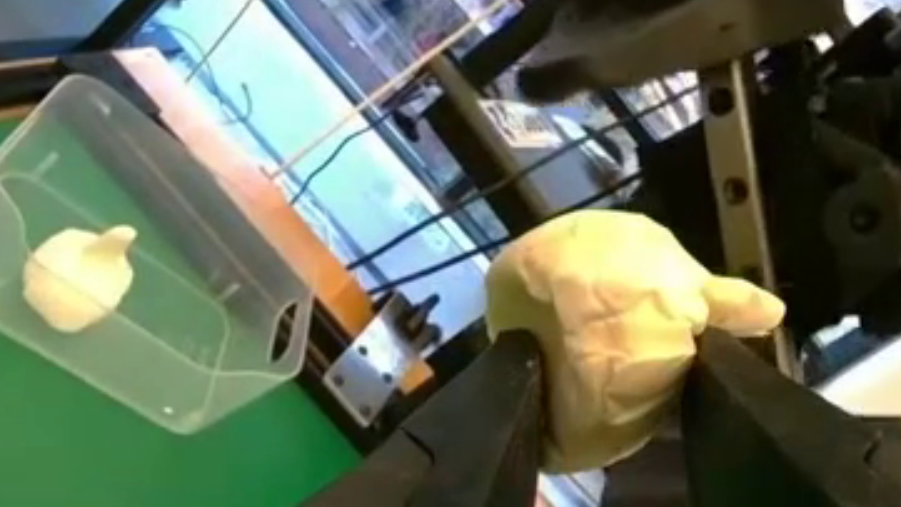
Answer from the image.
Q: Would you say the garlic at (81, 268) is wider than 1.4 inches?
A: Yes.
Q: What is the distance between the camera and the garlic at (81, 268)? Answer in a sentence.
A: The depth of the garlic at (81, 268) is 17.4 inches.
